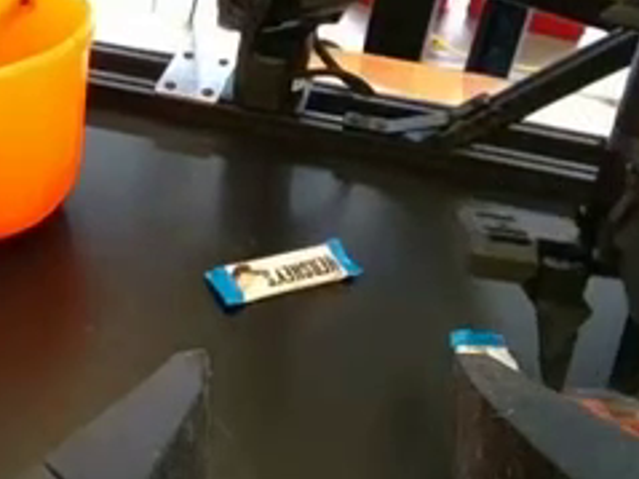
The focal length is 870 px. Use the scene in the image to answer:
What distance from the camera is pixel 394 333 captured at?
0.525 metres

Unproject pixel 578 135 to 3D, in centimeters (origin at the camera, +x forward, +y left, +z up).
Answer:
(71.0, -20.2, 8.2)

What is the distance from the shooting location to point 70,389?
1.471 feet

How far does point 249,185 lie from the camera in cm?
61.6

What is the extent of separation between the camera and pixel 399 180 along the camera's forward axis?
653 mm

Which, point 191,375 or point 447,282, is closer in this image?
point 191,375

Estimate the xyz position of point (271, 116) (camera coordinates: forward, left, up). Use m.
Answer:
(0.665, 0.038, 0.094)

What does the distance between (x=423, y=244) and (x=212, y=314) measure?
16.3 cm

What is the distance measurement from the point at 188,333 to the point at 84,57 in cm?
17.0

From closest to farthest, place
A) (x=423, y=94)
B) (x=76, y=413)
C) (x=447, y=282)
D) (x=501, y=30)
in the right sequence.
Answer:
1. (x=76, y=413)
2. (x=447, y=282)
3. (x=423, y=94)
4. (x=501, y=30)

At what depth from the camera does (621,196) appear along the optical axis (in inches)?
17.04

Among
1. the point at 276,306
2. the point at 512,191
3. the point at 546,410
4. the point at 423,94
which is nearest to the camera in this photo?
the point at 546,410

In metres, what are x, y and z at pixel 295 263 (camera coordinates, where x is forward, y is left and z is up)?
(0.552, 0.017, -0.015)

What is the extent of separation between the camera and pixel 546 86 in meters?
0.631

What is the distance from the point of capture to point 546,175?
2.183 feet

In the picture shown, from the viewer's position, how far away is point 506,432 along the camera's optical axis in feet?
0.287

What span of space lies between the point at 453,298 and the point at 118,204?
0.227 m

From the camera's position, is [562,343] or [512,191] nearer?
[562,343]

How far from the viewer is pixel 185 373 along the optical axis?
0.097 metres

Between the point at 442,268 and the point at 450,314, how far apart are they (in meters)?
0.042

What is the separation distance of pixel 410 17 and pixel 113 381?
2.231 feet

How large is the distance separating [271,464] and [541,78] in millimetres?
350

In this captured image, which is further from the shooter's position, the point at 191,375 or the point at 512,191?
the point at 512,191
